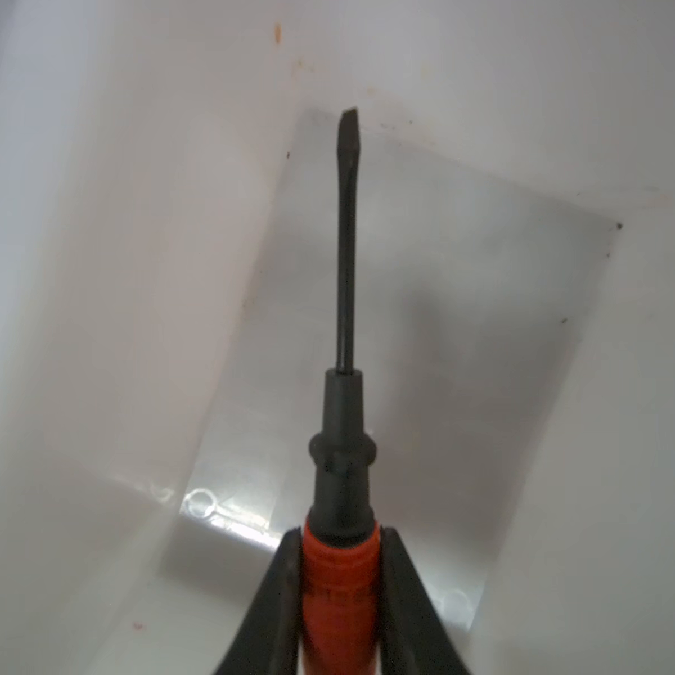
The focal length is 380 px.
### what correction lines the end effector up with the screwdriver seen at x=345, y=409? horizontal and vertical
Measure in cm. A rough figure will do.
0 right, 4 up

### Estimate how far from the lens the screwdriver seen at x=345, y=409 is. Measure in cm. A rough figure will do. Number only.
8

